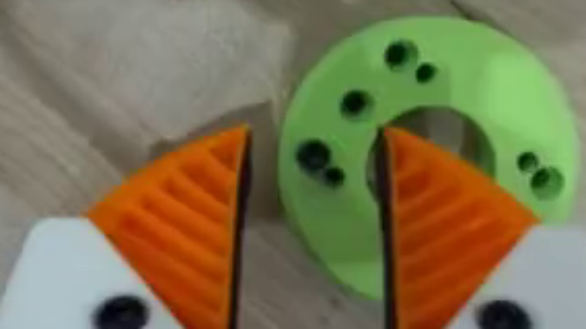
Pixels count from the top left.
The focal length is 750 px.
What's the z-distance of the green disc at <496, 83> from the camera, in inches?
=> 8.5 in
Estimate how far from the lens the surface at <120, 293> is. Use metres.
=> 0.144 m
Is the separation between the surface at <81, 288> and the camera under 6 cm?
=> No
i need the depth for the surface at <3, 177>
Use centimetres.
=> 24.0 cm
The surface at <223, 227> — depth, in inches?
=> 6.5 in
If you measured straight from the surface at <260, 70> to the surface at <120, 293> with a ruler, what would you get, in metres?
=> 0.108 m
